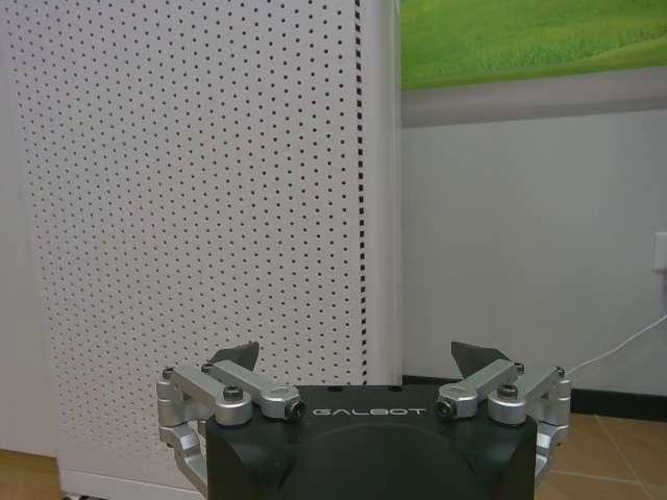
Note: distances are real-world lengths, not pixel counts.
distance between point (88, 321) and point (297, 363) - 346 mm
depth at point (195, 166) - 539 mm
camera range to point (617, 390) - 943 mm
point (51, 374) range from camera - 668 mm
point (331, 316) camera distance - 516 mm
measured distance point (519, 268) to point (51, 374) - 957 mm
